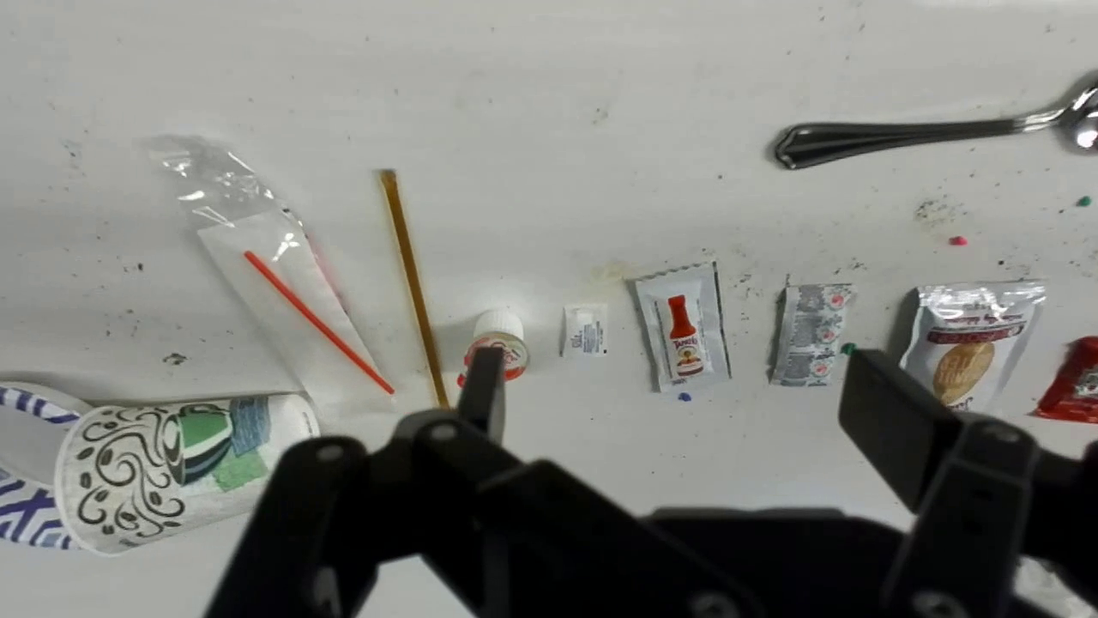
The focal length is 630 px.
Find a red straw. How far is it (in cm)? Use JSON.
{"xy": [257, 263], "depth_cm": 32.0}
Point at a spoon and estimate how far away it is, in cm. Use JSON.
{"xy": [821, 142], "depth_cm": 29.2}
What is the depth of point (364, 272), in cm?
34.0
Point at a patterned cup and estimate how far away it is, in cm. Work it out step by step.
Position in the image: (165, 466)
Endpoints: (167, 404), (206, 523)
Size in the image = sqrt((206 - 167)^2 + (523 - 404)^2) = 125 px
Physical size ≈ 7.2 cm
Depth = focal length * physical size / size in the image = 630 * 7.2 / 125 = 36.3 cm
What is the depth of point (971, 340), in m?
0.35
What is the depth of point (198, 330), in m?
0.36
